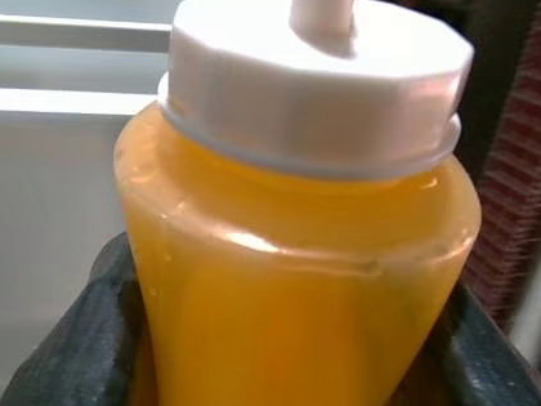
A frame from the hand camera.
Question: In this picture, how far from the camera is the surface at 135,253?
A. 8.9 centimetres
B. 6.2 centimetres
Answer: B

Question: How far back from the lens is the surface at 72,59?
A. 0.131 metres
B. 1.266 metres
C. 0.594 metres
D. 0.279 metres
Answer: D

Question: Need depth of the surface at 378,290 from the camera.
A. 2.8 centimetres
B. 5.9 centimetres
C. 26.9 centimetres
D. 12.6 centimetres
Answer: B

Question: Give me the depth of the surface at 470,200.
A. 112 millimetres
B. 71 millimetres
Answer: B

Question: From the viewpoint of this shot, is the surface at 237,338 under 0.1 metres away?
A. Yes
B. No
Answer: A

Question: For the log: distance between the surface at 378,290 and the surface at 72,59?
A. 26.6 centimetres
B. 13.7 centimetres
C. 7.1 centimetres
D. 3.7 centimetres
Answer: A

